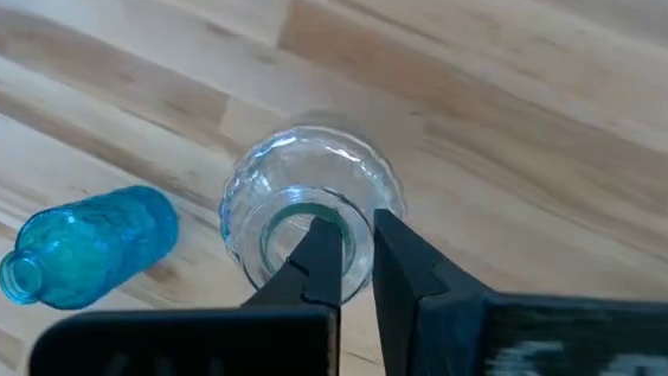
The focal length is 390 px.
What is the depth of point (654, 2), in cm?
23.9
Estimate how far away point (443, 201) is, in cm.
27.1
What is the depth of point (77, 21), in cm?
29.5
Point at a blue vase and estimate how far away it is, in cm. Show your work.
Position in the image: (100, 239)
Opposite edges: (75, 203), (101, 295)
Span in pixels = √((101 − 75)² + (295 − 203)²) = 96 px
Physical span ≈ 5.8 cm
Distance from the camera = focal length × physical span / span in pixels = 390 × 5.8 / 96 = 23.6 cm
